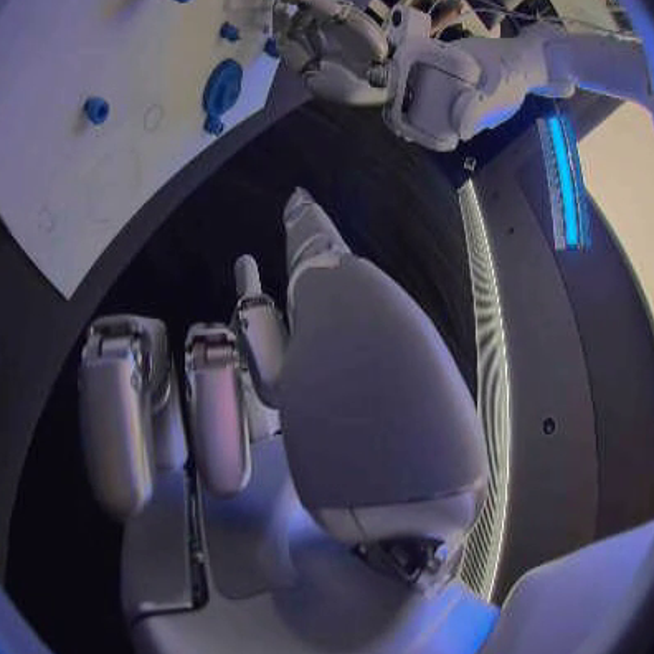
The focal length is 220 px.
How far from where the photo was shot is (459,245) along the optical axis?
6.387 ft

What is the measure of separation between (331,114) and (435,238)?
1093 millimetres

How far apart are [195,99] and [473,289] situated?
2.189 metres

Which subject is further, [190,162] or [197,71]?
[190,162]

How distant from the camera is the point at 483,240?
6.335 feet

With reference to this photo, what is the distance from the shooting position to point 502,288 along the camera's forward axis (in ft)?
5.101

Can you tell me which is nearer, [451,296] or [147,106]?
[147,106]

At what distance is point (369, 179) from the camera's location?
1.271 meters

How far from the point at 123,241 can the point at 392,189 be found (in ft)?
5.204

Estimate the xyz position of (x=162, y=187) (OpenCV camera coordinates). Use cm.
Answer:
(-20.2, -13.5, 20.4)

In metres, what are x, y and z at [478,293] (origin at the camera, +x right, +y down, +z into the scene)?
(1.352, -0.214, 1.728)

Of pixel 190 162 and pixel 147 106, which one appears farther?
pixel 190 162

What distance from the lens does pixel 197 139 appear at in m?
0.209

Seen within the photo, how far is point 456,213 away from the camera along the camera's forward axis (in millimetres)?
2209

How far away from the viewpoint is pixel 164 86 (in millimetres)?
110

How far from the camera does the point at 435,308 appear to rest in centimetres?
134.2

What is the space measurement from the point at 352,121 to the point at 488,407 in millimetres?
1904
